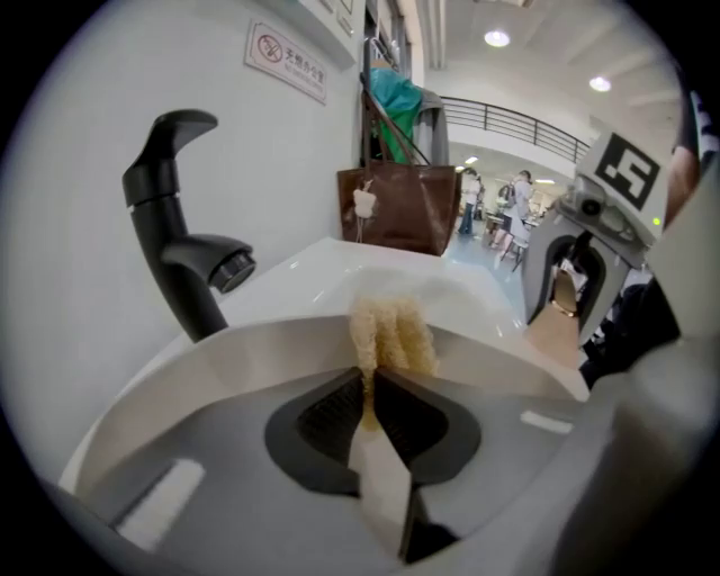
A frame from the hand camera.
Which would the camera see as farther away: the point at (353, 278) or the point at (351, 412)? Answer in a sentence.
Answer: Out of the point at (353, 278) and the point at (351, 412), the one further from the camera is the point at (353, 278).
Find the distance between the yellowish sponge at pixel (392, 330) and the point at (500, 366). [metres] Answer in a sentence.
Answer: The direct distance between the yellowish sponge at pixel (392, 330) and the point at (500, 366) works out to 0.077 m.
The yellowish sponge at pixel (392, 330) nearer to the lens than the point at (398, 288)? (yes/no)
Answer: yes
